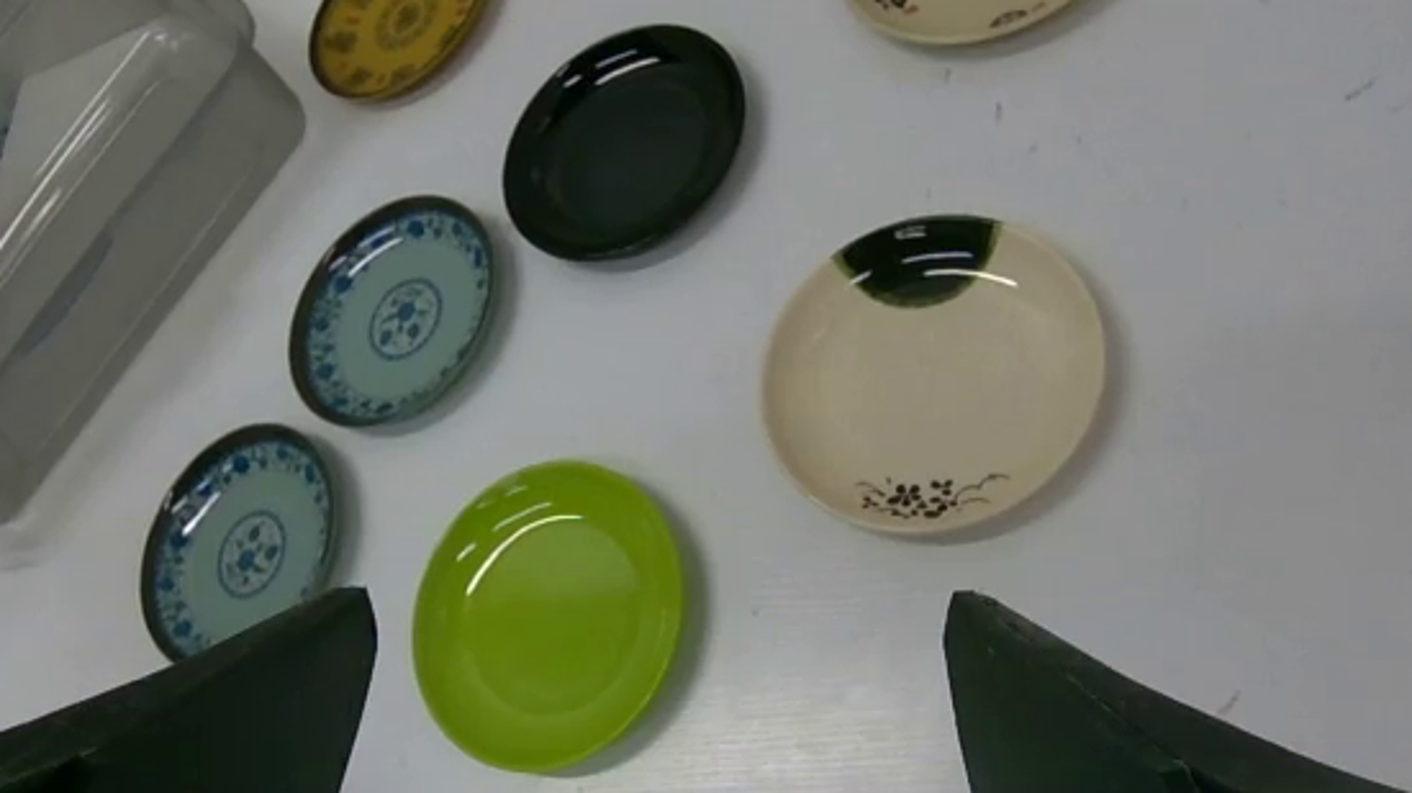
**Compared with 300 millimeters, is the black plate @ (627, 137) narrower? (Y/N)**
Y

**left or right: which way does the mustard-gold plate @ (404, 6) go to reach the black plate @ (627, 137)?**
right

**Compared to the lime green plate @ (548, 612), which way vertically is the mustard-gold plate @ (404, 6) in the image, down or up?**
up

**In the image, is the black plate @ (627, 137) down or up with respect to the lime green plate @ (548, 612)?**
up

